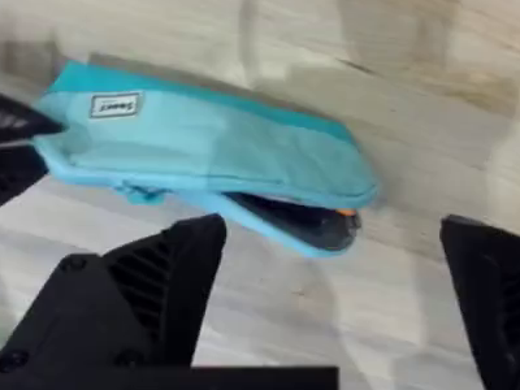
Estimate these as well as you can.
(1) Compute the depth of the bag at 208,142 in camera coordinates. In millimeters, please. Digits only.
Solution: 286
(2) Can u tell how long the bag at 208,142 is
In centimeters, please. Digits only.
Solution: 22.5
